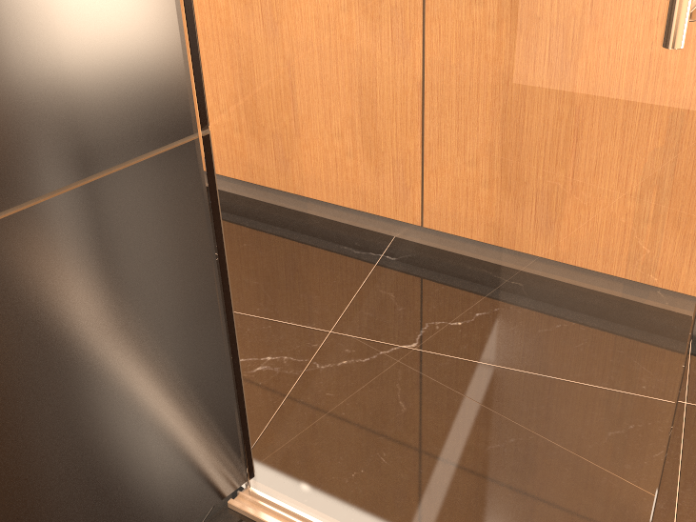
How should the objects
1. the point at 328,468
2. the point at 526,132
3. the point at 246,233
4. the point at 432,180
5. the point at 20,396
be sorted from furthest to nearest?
the point at 328,468, the point at 246,233, the point at 20,396, the point at 432,180, the point at 526,132

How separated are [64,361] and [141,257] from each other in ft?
0.74

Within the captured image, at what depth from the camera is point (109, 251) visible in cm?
146

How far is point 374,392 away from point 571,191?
0.59m

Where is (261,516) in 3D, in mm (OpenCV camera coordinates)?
(-199, 587, 1934)

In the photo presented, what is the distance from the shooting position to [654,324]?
1198 mm

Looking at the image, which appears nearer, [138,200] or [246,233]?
[138,200]

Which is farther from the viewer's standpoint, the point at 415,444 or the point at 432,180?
the point at 415,444

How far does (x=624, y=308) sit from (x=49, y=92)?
2.99ft

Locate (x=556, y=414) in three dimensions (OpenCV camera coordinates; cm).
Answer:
(33, 25, 137)

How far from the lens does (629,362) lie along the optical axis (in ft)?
4.10

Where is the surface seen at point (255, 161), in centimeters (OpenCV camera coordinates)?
(-16, -17, 147)

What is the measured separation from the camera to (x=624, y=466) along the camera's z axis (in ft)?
4.42

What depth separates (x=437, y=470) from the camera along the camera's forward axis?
1.59 meters

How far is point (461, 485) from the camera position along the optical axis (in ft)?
5.16

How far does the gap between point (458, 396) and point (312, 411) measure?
36 centimetres

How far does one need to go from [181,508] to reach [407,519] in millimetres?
502

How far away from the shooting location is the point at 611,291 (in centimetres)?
121

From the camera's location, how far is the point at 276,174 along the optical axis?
1457 millimetres

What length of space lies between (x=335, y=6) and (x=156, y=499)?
110 cm

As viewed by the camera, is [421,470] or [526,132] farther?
[421,470]

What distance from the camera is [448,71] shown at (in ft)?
3.89

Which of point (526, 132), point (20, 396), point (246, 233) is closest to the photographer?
point (526, 132)
